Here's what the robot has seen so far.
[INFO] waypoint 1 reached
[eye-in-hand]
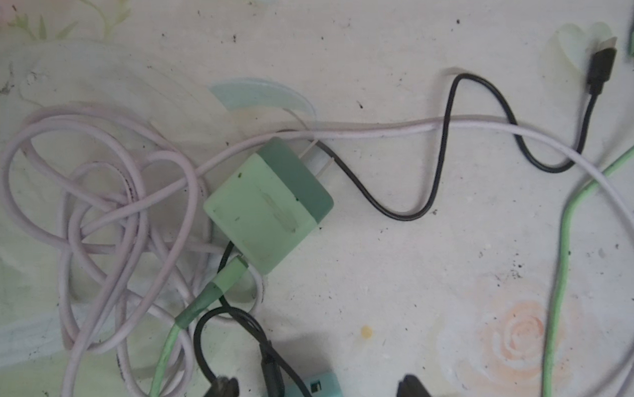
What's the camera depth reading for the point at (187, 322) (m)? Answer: 0.144 m
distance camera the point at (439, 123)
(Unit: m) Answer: 0.181 m
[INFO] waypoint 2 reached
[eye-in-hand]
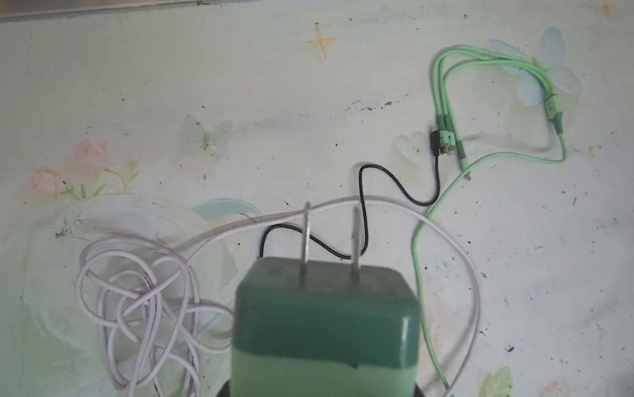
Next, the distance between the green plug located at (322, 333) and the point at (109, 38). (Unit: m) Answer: 0.344 m
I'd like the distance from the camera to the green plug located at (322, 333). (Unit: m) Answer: 0.070 m
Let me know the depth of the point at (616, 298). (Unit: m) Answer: 0.334 m
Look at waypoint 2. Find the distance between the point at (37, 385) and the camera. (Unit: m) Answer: 0.238 m
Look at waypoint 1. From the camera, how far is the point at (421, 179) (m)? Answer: 0.182 m
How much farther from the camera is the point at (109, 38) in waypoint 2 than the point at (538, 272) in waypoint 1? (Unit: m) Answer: 0.124 m
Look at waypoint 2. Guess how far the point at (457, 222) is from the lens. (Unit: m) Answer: 0.324 m
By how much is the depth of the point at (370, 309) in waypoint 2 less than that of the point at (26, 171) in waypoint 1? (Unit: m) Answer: 0.097 m
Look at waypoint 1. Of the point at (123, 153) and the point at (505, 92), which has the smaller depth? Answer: the point at (123, 153)
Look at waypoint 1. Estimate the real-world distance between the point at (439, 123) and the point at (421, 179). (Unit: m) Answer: 0.029 m
